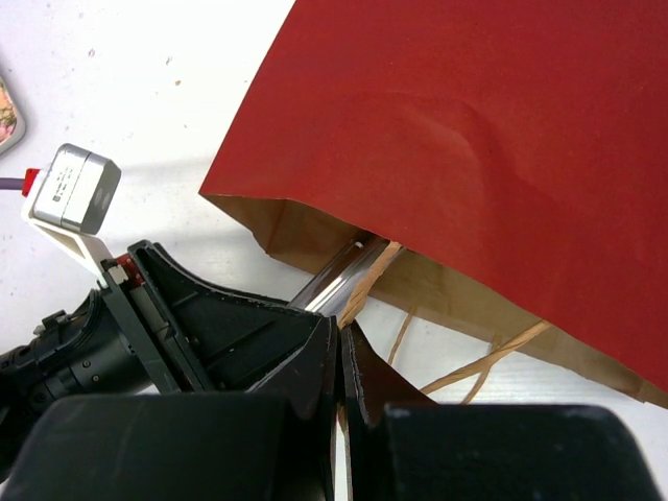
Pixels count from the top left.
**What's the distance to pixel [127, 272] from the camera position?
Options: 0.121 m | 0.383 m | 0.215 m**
0.215 m

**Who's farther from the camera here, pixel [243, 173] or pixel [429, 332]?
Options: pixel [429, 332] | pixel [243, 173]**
pixel [429, 332]

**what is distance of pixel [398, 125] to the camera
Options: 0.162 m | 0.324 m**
0.162 m

